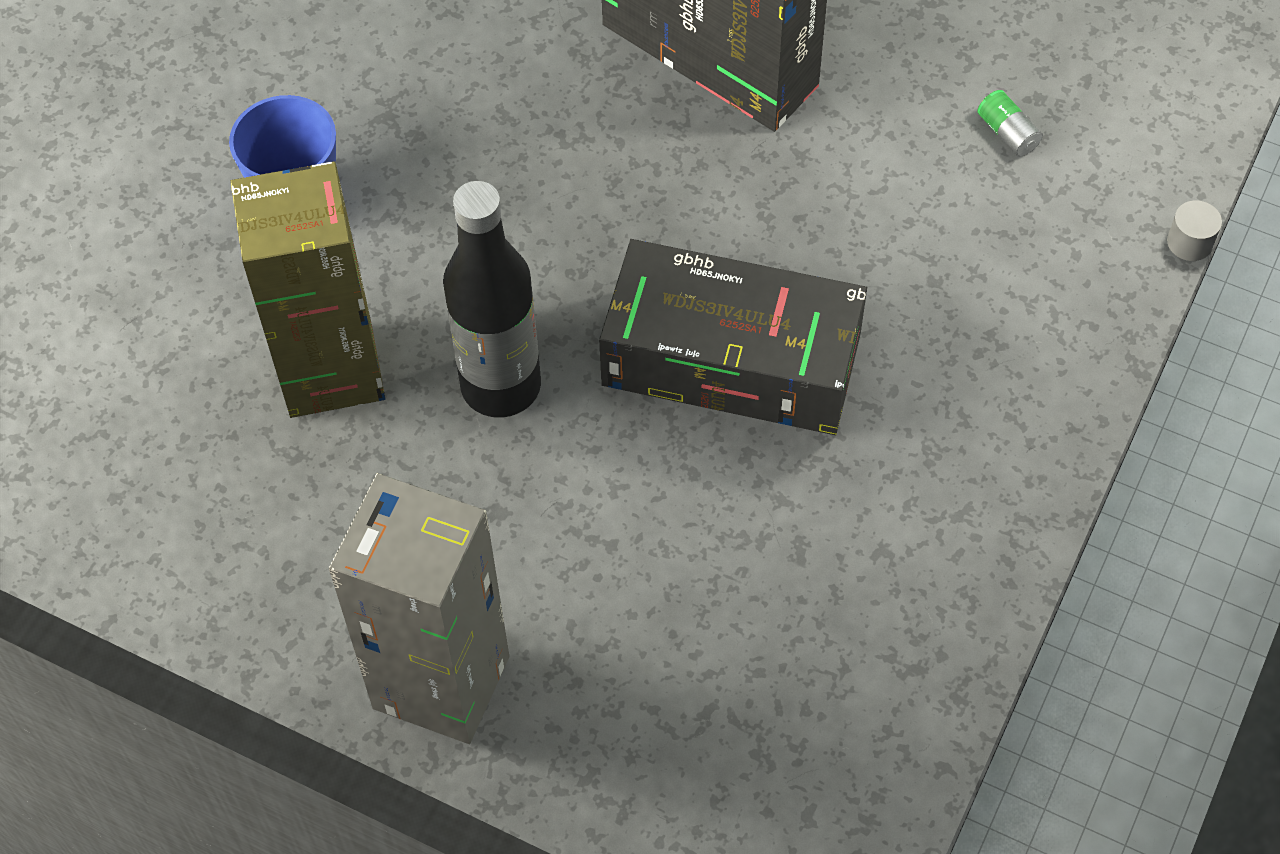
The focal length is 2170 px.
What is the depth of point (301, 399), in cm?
157.1
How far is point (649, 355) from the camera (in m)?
1.546
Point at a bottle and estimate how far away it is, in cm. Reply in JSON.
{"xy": [490, 309], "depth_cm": 146.5}
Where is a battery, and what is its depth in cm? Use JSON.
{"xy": [1010, 123], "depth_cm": 168.5}
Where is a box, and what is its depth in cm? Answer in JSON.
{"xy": [422, 606], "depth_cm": 128.1}
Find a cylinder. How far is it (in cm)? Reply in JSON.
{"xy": [1194, 230], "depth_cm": 162.7}
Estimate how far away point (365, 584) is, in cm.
128.5
